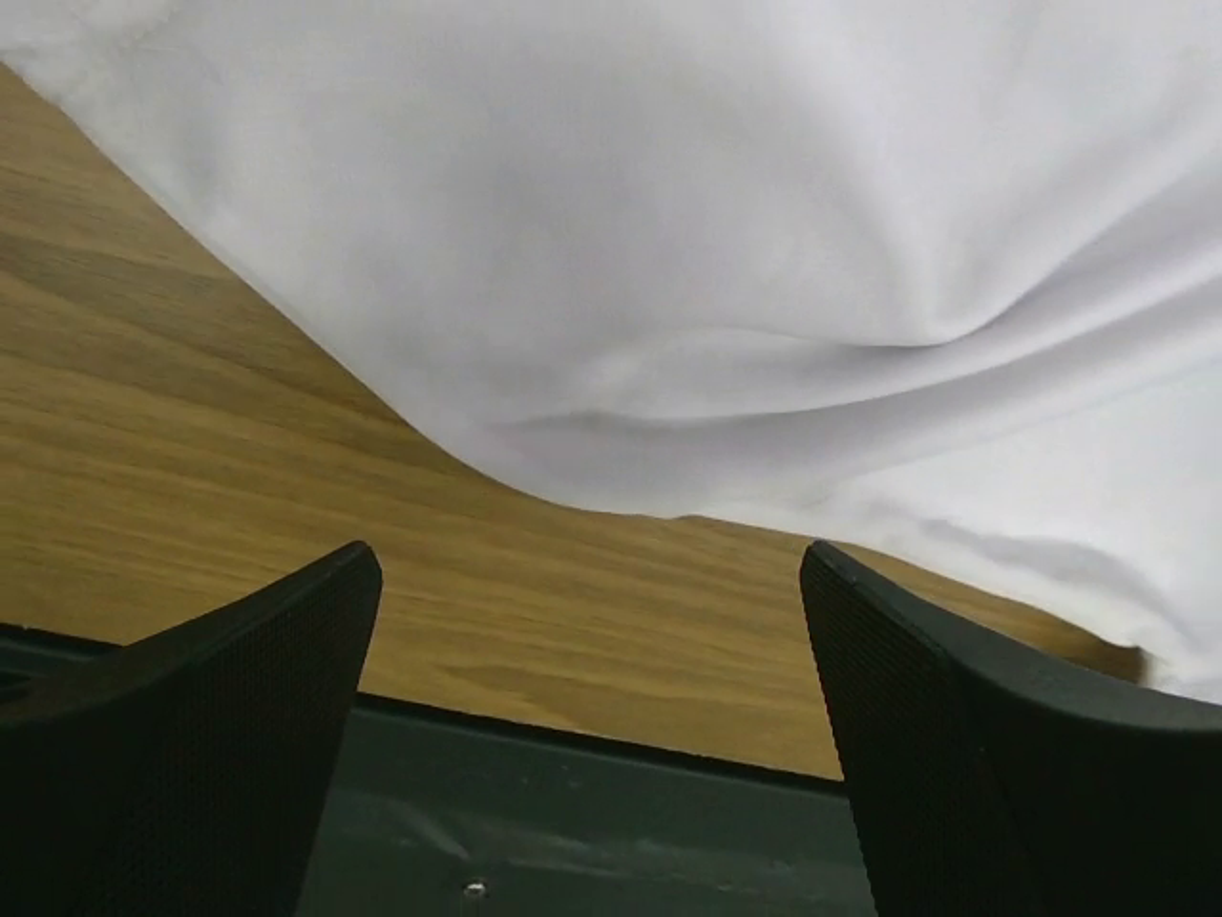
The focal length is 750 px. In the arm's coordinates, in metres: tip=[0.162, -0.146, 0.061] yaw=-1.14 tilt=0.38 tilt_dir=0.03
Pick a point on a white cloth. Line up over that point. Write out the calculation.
White cloth: at (726, 232)
Where the gripper would land: (560, 440)
Offset right in the image ≈ 0.040 m
Offset up in the image ≈ 0.051 m
Image right, in the arm's axes = (cos(yaw), sin(yaw)) = (cos(-1.14), sin(-1.14)) = (0.418, -0.909)
Image up, in the arm's axes = (-sin(yaw), cos(yaw)) = (0.909, 0.418)
Move = offset right × image right + offset up × image up = 0.040 × (0.418, -0.909) + 0.051 × (0.909, 0.418) = (0.063, -0.015) m
New position = tip + move = (0.162, -0.146) + (0.063, -0.015) = (0.225, -0.161) m
Distance to move = √(0.063² + (-0.015)²) = 0.065 m
Lined up before moving (within 0.02 m)? 0.065 ≥ 0.02, so no
